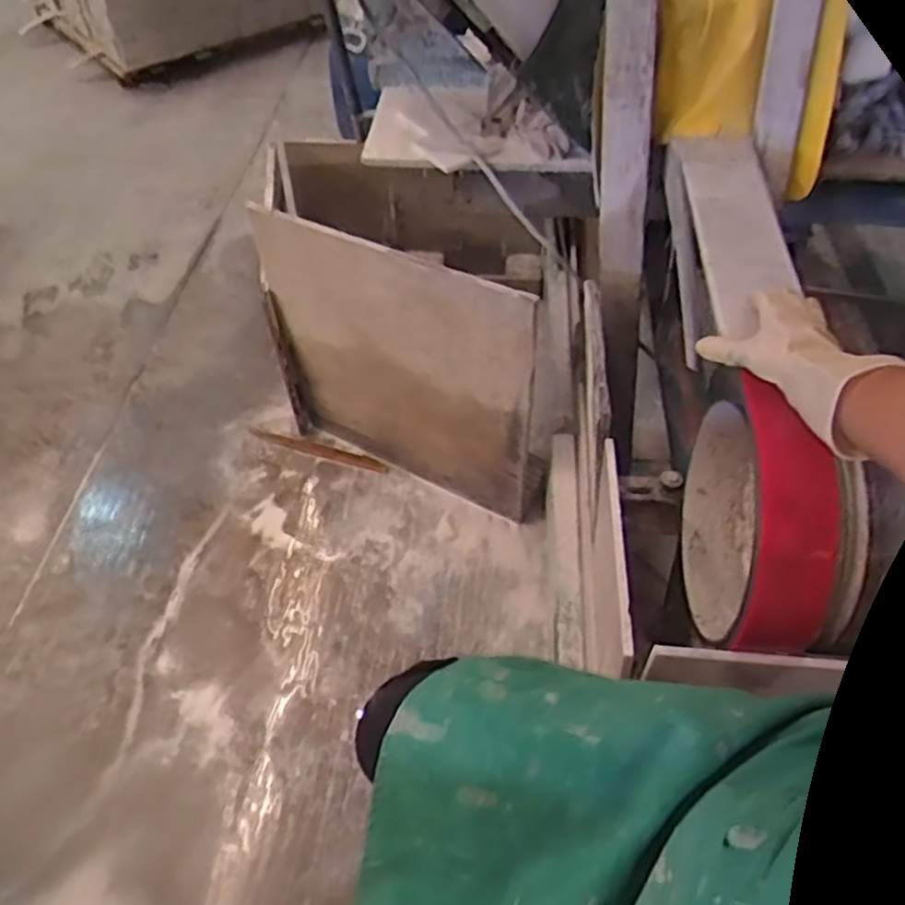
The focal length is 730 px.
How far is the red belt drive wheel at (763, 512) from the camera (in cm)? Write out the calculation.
Edge pixels: (747, 372), (747, 652)
Actual size ≈ 30.3 cm
Size in the image = 652 - 372 = 280 px
Depth = focal length × actual size / size in the image = 730 × 30.3 / 280 = 79.0 cm
